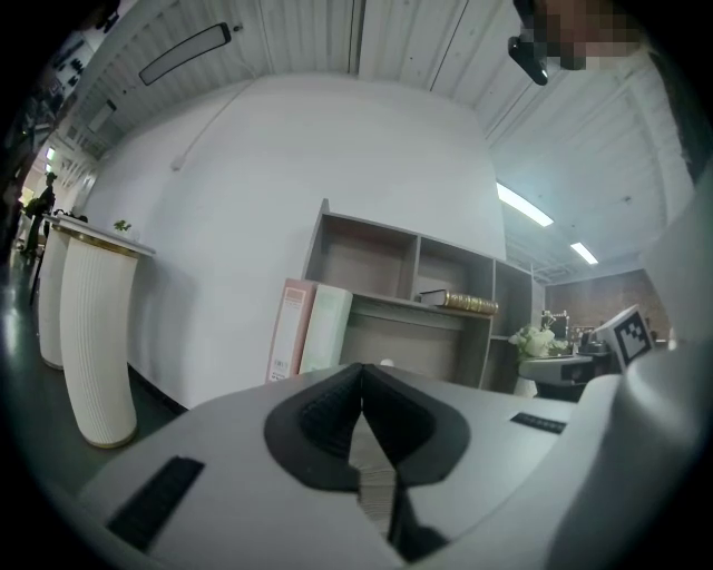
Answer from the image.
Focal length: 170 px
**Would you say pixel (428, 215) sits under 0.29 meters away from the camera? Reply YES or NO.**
NO

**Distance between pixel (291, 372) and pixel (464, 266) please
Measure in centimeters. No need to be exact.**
70 centimeters

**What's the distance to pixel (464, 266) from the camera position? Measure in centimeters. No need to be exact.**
63 centimeters

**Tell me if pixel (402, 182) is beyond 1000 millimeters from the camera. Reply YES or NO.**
NO

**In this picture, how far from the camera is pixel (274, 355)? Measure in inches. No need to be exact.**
12 inches

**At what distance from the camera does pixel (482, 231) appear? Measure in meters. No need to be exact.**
0.68 meters

